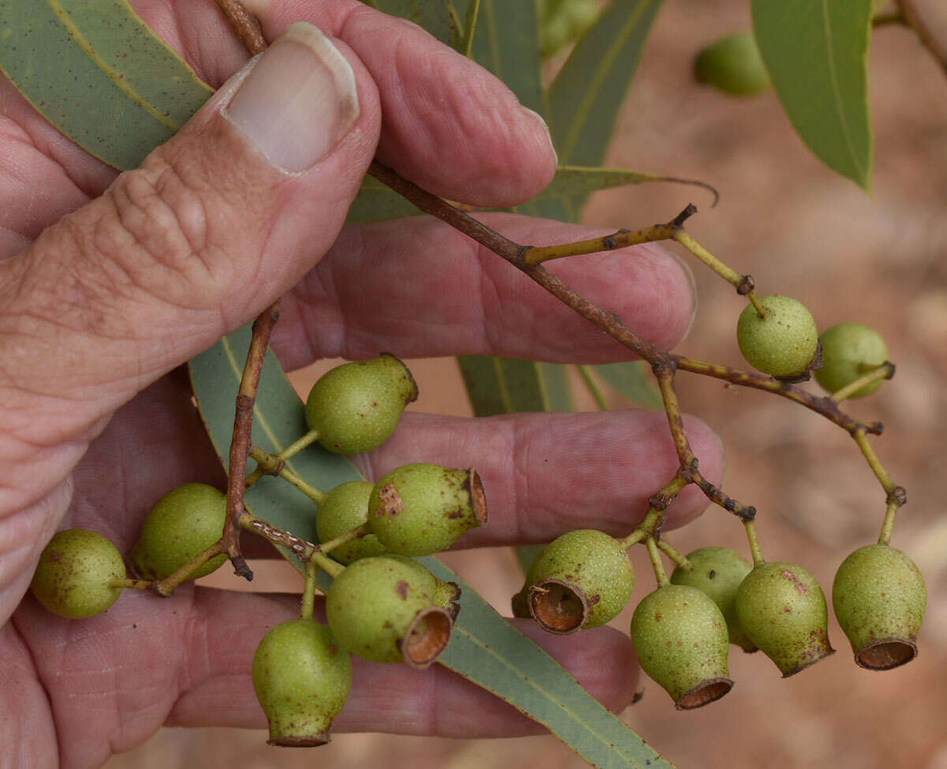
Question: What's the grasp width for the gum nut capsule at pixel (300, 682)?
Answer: about 0.5 in

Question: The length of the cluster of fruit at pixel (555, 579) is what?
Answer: about 4.4 in

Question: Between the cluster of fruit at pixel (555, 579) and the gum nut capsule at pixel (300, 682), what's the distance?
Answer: about 1.4 in

